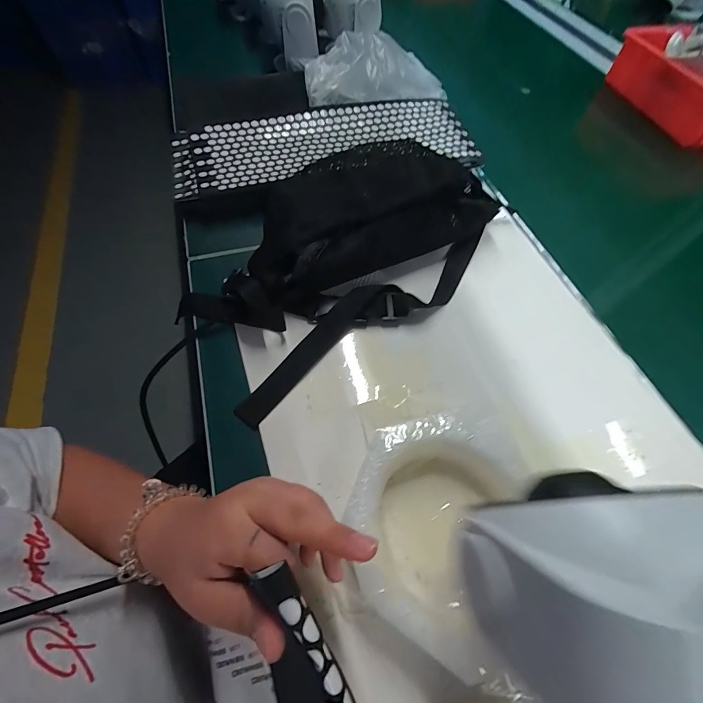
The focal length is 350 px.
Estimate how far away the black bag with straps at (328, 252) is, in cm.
35.1
